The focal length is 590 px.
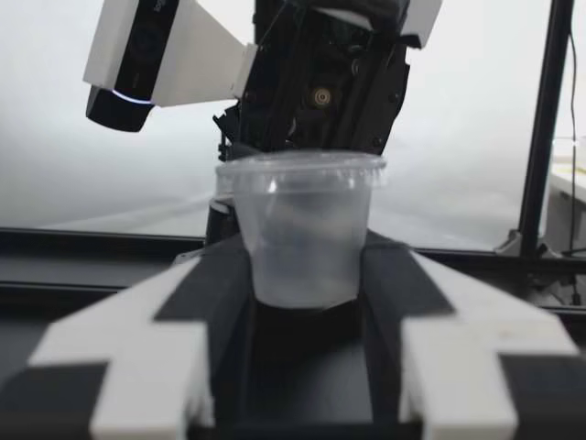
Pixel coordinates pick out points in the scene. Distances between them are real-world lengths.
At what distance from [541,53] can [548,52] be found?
4.7 centimetres

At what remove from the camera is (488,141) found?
30.73 inches

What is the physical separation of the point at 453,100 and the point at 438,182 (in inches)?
4.51

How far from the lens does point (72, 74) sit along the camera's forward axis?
0.791 metres

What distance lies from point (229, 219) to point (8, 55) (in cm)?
47.4

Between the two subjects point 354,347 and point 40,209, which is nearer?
point 354,347

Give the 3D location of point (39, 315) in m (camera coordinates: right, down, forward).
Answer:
(-0.239, 0.087, 0.514)

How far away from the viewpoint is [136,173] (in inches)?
33.12

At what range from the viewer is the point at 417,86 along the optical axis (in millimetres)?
787

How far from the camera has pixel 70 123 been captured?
81.0 centimetres

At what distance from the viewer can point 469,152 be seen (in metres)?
0.792

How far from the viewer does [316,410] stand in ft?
1.301

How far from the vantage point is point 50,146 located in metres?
0.816

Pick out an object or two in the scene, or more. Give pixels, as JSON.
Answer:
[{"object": "cup", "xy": [301, 229]}]

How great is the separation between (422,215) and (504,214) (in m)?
0.111

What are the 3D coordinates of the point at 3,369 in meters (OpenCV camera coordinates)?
(-0.226, 0.112, 0.428)
